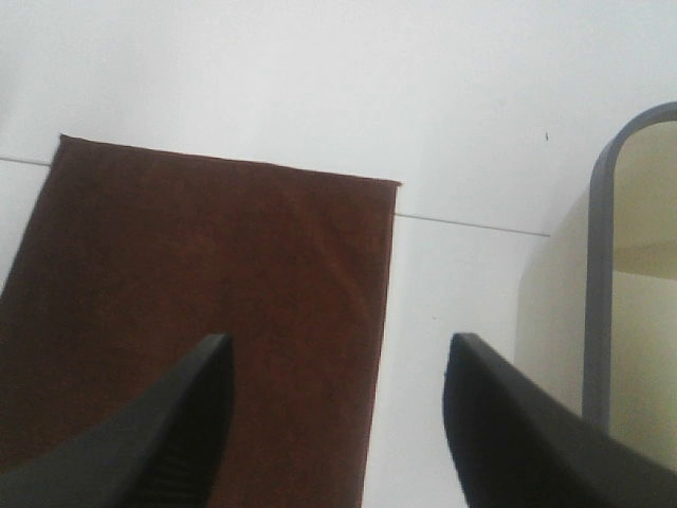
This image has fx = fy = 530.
What distance separates the spot at x=31, y=266 from the camera?
=> around 45 cm
Let me know the depth of the spot at x=89, y=31.
=> around 51 cm
Determine whether the spot at x=605, y=441 is located at a distance greater than 3.6 cm from the camera. Reply YES or NO.
=> YES
Please determine how far apart the spot at x=605, y=441 and the spot at x=89, y=31 are.
=> around 56 cm
How far off is the spot at x=315, y=90 from whoever took this picture?
=> around 49 cm
Let me know the depth of the spot at x=80, y=103.
=> around 49 cm
